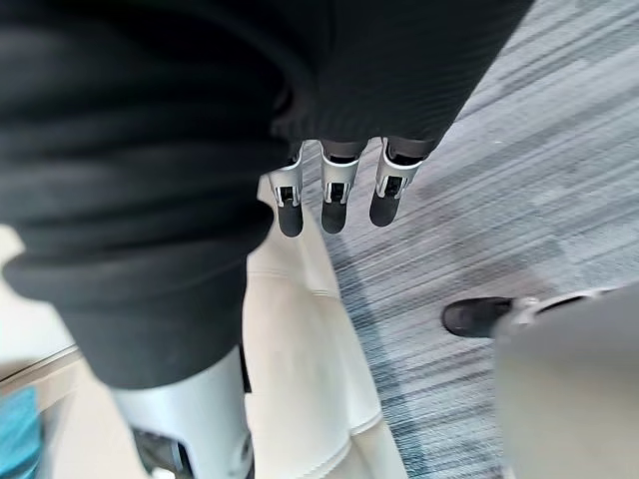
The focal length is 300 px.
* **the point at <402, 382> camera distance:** 56.7 centimeters
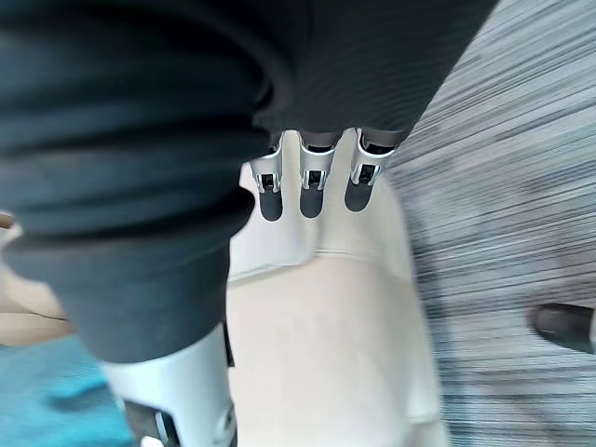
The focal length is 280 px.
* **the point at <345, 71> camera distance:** 6.5 centimeters
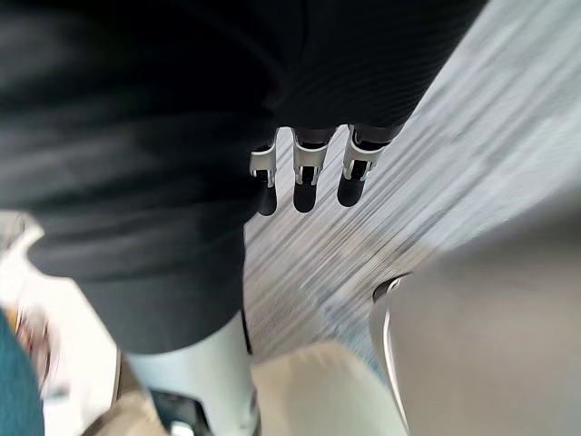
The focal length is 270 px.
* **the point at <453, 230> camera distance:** 51.4 centimeters
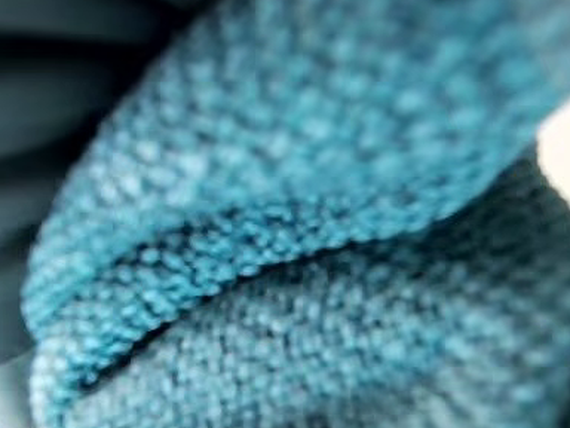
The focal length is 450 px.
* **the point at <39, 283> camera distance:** 5.2 centimeters
